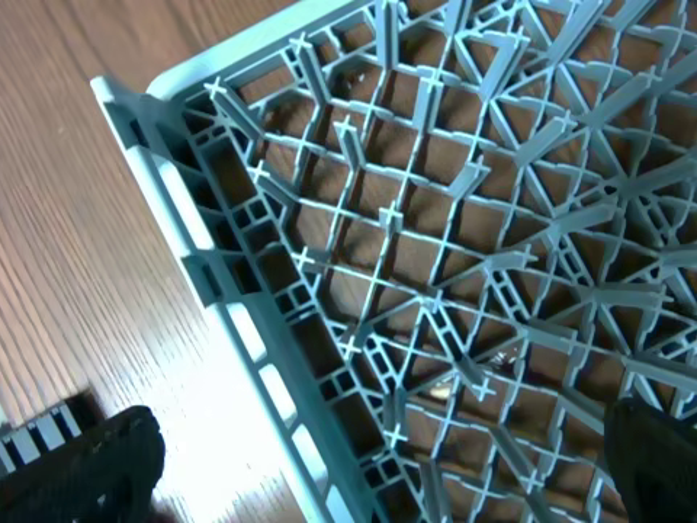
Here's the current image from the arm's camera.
What's the depth of the grey plastic dish rack at (198,231) in this frame? (Use "None" if it's out of view.) Answer: 27.2 cm
Distance of the spot at pixel (103,331) relative to the spot at pixel (585,446)? Answer: 34.5 cm
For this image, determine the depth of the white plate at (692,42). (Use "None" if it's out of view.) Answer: None
